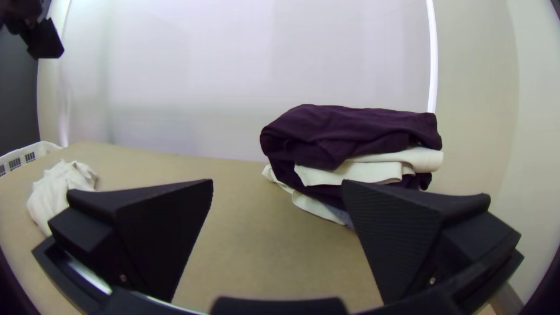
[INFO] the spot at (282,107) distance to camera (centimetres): 63
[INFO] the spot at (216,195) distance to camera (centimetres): 37
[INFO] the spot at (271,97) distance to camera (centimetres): 62
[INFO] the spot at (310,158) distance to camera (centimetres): 31
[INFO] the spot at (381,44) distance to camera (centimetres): 56
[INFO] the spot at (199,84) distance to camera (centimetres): 62
